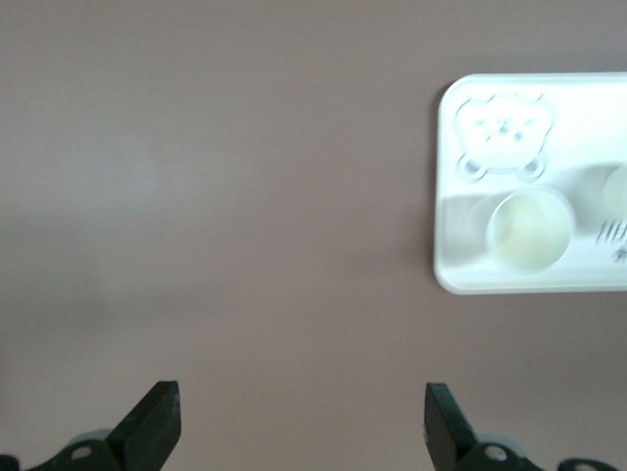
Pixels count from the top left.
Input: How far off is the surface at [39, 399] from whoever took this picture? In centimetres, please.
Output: 47.9 centimetres.
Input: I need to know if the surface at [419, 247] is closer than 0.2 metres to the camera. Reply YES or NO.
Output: NO.
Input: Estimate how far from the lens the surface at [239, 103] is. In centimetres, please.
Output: 42.7 centimetres.
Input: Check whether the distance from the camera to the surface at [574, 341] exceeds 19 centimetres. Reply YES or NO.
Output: YES.
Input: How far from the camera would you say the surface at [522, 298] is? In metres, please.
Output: 0.451 metres.
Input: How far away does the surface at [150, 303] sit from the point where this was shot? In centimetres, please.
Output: 46.0 centimetres.
